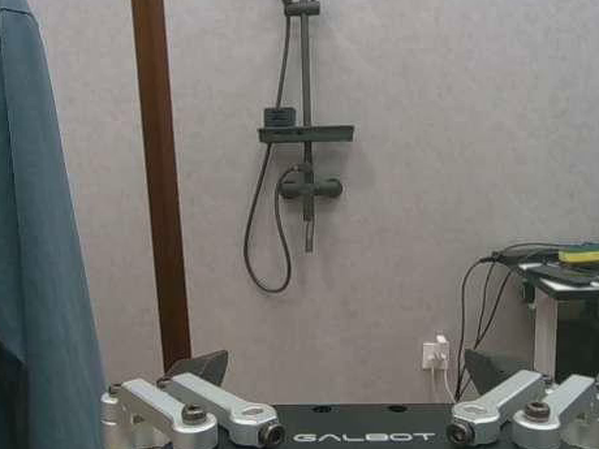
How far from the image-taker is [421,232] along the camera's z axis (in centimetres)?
158.5

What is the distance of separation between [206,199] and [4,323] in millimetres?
1250

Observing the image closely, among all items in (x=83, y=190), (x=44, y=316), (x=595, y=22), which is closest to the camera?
(x=44, y=316)

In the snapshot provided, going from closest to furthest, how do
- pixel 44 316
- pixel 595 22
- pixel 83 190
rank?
pixel 44 316 < pixel 595 22 < pixel 83 190

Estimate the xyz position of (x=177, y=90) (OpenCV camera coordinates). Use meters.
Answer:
(-0.375, -0.414, 1.620)

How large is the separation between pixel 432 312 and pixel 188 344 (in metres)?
0.943

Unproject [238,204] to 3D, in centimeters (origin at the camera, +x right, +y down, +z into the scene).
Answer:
(-18.9, -6.0, 163.8)

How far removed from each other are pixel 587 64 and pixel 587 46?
51mm

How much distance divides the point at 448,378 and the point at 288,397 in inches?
20.83

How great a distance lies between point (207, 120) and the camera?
63.77 inches

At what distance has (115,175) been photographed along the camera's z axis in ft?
5.491

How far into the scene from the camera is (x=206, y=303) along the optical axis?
5.538 ft

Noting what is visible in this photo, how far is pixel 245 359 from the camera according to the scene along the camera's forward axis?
1.696 m

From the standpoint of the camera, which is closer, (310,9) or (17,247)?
(17,247)

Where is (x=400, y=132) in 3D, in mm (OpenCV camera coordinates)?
(308, -280, 1558)

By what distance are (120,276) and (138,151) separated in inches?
16.35

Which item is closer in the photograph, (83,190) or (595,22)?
(595,22)

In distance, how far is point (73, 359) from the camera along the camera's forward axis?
0.423m

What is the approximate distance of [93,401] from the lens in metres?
0.444

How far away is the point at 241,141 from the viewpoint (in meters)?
1.615

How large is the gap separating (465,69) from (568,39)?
0.304 meters

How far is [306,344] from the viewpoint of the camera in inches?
65.62

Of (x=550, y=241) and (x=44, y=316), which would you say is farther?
(x=550, y=241)
